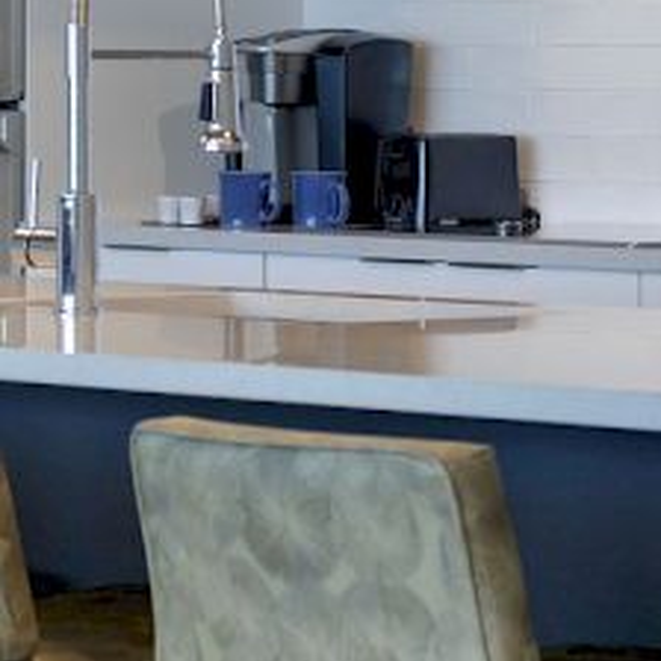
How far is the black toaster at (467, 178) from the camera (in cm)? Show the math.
Edge pixels: (375, 212), (539, 214)
True size: about 31.4 cm
Apparent size = sqrt((539 - 375)^2 + (214 - 212)^2) = 164 px
Focal length: about 3620 px
Depth = focal length * true size / apparent size = 3620 * 31.4 / 164 = 693.1 cm
